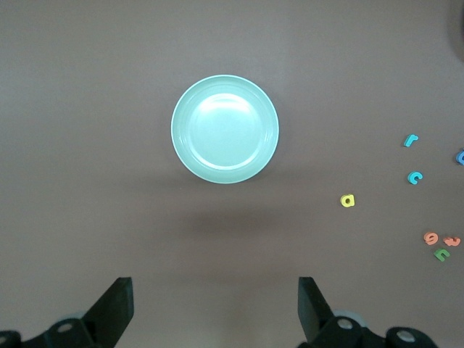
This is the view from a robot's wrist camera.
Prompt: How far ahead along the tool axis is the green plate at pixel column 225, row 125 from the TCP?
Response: About 37.7 centimeters

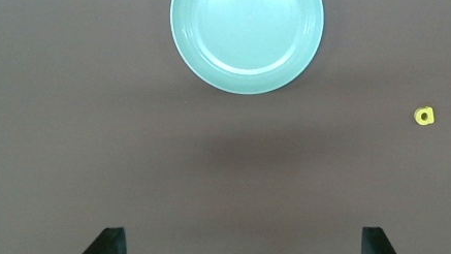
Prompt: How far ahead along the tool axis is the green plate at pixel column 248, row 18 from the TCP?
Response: About 37.8 centimeters

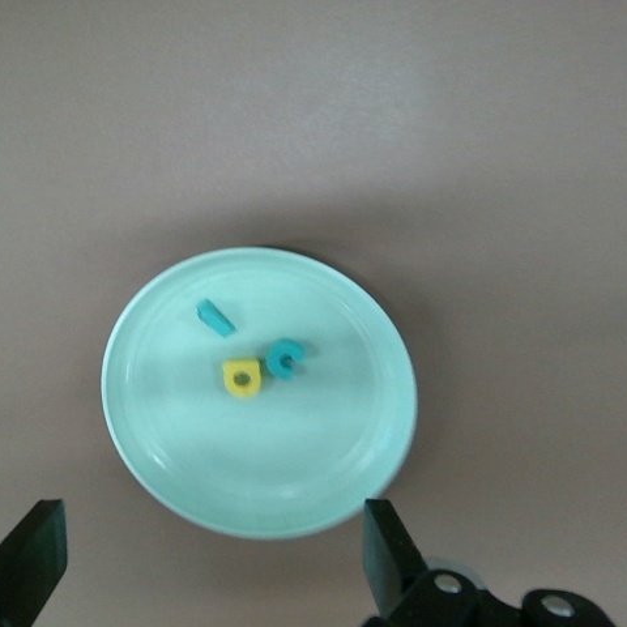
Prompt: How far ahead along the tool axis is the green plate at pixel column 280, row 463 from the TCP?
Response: About 17.7 centimeters

